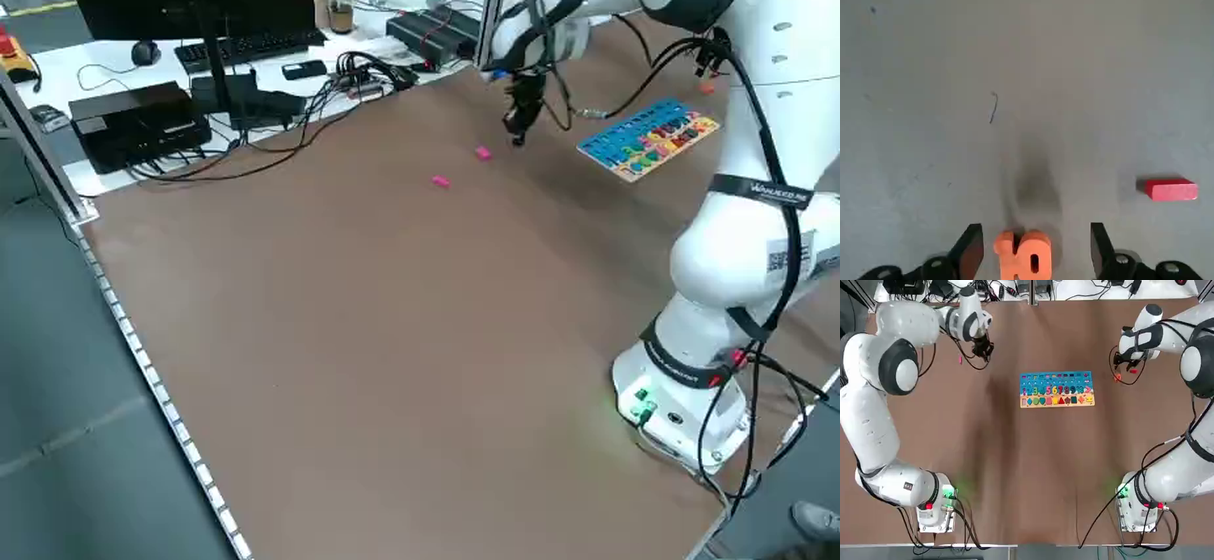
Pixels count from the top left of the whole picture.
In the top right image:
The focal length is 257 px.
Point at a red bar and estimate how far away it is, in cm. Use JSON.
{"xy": [1172, 190], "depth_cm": 17.4}
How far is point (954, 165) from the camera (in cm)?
17.9
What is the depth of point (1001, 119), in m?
0.176
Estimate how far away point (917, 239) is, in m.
0.184
